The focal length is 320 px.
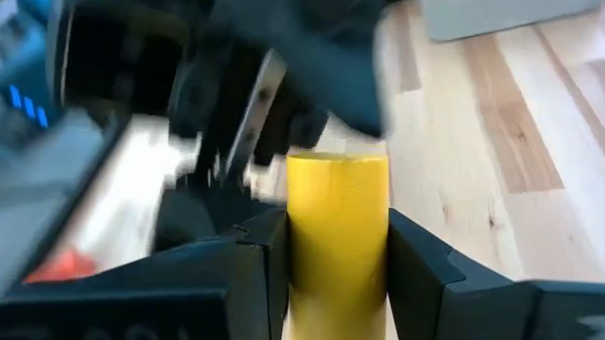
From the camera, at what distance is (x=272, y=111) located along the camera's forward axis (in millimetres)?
146

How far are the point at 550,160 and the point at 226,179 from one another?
273mm

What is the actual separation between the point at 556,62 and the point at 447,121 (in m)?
0.125

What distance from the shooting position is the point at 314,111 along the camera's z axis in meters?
0.148

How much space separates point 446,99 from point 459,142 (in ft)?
0.211

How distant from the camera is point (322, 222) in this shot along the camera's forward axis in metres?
0.090

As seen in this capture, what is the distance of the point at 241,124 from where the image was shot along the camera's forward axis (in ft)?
0.481

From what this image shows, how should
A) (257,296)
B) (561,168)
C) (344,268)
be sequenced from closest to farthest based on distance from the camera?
1. (257,296)
2. (344,268)
3. (561,168)

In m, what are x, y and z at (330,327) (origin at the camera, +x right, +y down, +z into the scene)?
(0.008, 0.046, 0.093)

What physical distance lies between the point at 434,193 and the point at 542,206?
0.081m

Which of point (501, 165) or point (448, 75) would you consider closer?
point (501, 165)

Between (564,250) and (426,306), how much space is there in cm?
22.8

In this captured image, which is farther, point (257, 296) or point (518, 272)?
point (518, 272)

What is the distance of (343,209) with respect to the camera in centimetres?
8.9

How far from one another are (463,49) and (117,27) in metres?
0.392

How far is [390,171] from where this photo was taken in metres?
0.332

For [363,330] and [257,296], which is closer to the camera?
[257,296]

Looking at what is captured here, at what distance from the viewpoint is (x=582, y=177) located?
0.251 m

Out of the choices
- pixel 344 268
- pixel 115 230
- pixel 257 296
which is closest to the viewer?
pixel 257 296

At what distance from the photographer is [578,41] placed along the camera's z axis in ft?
1.088

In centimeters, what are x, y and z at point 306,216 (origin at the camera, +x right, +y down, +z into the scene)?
(0.1, 1.3, 9.3)

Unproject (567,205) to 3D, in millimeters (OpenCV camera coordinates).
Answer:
(203, 27, 244)

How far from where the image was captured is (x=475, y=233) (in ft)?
0.849
